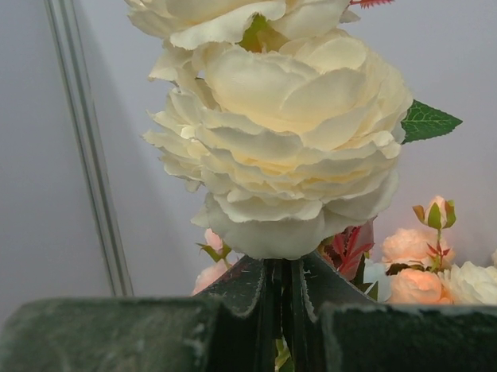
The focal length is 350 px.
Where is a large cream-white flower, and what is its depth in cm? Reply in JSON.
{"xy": [282, 133], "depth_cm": 7.9}
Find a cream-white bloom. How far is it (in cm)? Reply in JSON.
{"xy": [477, 284], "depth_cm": 26.8}
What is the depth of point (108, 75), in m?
0.603
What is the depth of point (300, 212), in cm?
8.1
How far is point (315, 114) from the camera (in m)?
0.081
